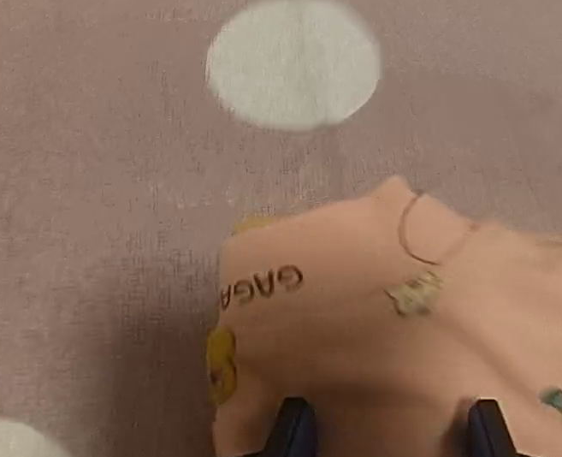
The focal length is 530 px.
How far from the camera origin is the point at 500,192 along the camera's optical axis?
175 millimetres

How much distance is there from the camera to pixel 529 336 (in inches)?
4.84

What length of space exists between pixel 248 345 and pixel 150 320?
0.03m

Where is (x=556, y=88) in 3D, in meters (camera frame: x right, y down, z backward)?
(0.116, -0.064, -0.201)

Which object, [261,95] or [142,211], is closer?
[142,211]

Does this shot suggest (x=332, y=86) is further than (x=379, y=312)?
Yes

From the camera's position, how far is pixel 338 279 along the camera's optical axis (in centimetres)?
13.2

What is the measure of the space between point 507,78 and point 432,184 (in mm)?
69

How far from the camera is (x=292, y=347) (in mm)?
124

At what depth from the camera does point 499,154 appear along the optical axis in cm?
18.3

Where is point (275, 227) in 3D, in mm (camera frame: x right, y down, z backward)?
(-2, 0, -142)

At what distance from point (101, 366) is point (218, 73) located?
109 millimetres

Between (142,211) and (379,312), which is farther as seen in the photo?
(142,211)

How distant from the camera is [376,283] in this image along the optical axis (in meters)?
0.13

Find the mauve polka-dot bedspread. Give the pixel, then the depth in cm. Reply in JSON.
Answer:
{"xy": [56, 151], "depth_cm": 16.8}

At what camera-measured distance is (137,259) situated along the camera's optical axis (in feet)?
0.50

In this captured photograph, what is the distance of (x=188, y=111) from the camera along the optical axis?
0.588 feet

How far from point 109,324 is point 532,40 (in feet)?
0.66
